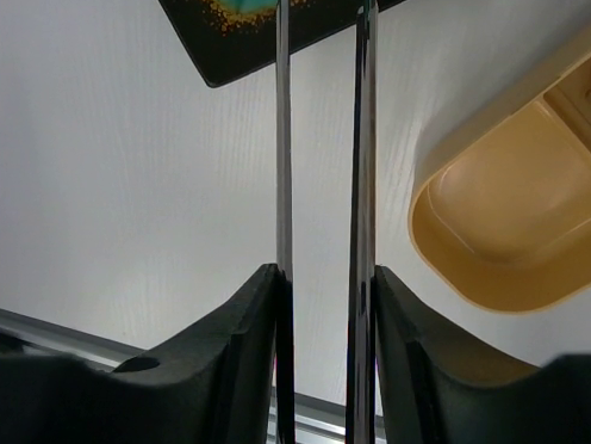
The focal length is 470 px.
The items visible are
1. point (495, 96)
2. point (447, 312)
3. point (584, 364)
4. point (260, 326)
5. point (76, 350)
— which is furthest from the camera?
point (76, 350)

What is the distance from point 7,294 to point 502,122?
0.428 m

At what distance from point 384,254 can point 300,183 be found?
0.072 metres

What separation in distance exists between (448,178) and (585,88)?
8.2cm

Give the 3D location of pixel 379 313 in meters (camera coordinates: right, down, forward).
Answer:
(0.022, 0.024, 0.121)

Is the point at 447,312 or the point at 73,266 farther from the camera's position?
the point at 73,266

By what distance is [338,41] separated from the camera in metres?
0.244

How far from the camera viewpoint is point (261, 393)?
0.107 meters

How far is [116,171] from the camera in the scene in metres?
0.328

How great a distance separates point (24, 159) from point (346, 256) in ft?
0.786

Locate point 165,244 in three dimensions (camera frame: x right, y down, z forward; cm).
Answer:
(-9.5, 1.6, 35.1)

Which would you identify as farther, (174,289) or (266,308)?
(174,289)

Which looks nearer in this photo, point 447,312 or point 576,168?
point 576,168

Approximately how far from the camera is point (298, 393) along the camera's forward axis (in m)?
0.399

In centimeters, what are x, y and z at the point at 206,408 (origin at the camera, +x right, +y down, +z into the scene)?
(-1.2, 2.4, 6.2)

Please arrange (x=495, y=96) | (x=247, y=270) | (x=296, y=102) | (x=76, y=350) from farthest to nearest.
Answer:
(x=76, y=350) → (x=247, y=270) → (x=296, y=102) → (x=495, y=96)

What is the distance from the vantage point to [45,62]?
300 mm

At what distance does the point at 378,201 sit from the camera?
286mm

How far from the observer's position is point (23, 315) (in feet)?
1.468

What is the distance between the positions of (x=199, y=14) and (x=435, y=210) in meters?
0.168

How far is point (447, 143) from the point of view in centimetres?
24.4

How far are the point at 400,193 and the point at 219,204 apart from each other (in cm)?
12.1

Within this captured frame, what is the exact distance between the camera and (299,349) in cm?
37.0
